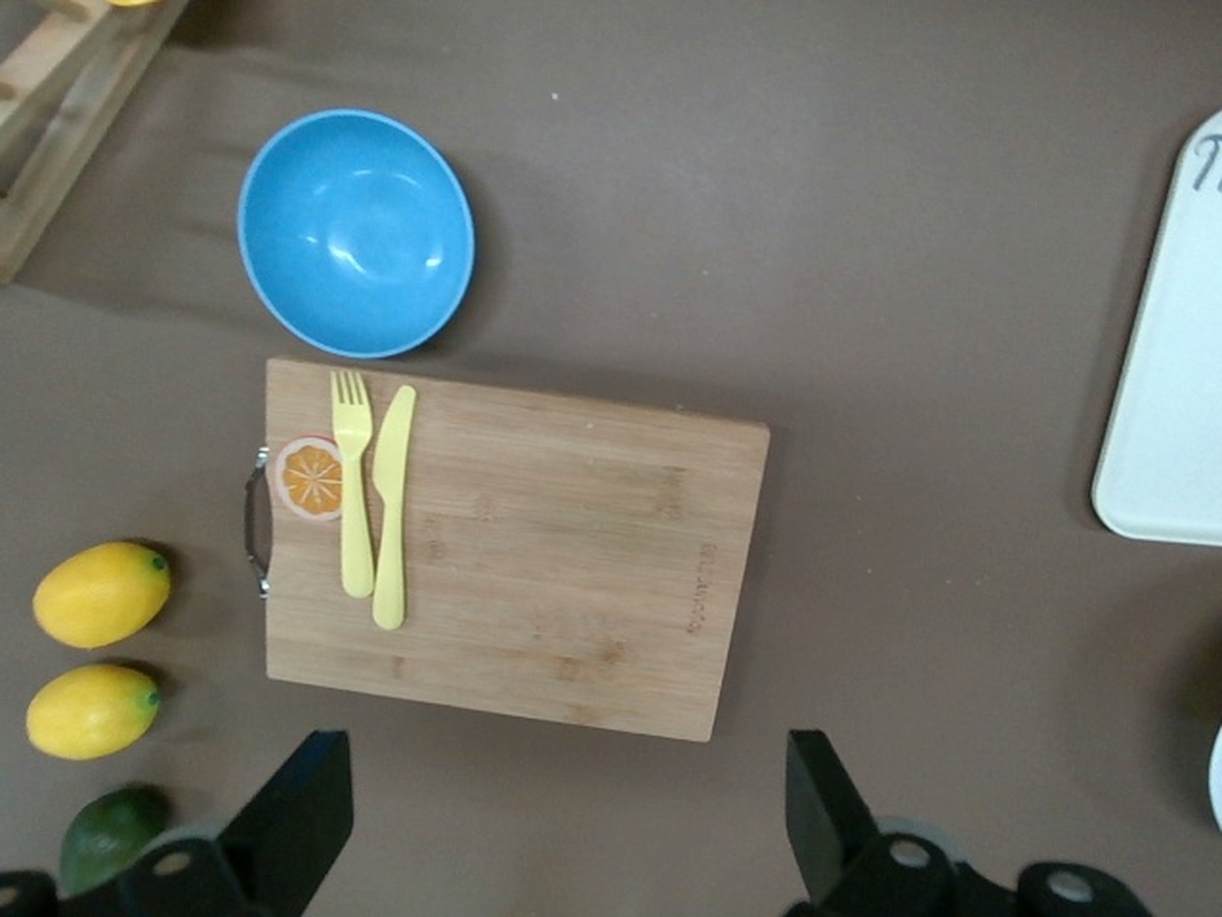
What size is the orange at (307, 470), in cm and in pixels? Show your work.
Physical span ≈ 5.6 cm
Opposite edges: (307, 436), (307, 518)
Span in pixels = 518 - 436 = 82 px
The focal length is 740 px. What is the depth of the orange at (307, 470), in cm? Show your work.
Distance = focal length × physical span / span in pixels = 740 × 5.6 / 82 = 50.5 cm
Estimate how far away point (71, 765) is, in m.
0.580
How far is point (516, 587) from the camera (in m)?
0.509
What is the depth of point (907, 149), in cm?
43.9
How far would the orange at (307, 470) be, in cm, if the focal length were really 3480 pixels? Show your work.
Distance = focal length × physical span / span in pixels = 3480 × 5.6 / 82 = 237.7 cm
